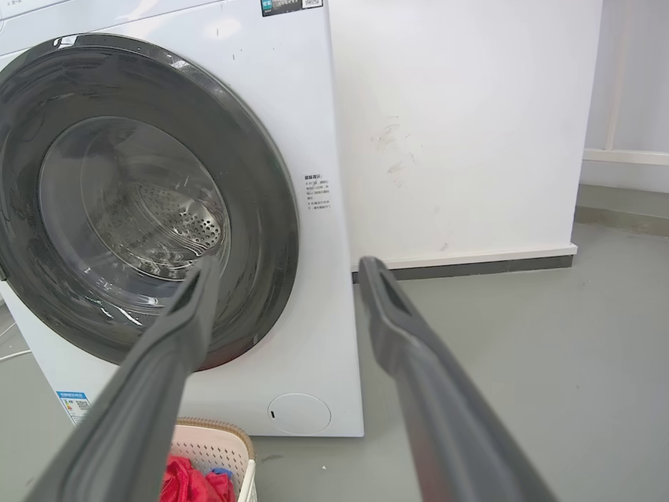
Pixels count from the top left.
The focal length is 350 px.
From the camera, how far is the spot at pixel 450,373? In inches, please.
About 3.0 inches.
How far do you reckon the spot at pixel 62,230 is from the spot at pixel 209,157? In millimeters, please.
About 310 millimeters.
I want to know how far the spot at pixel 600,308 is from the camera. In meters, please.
About 0.975 meters.
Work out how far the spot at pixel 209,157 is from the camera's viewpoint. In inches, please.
About 16.3 inches.
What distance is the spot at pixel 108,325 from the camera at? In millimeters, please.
About 525 millimeters.
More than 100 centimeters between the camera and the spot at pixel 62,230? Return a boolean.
False
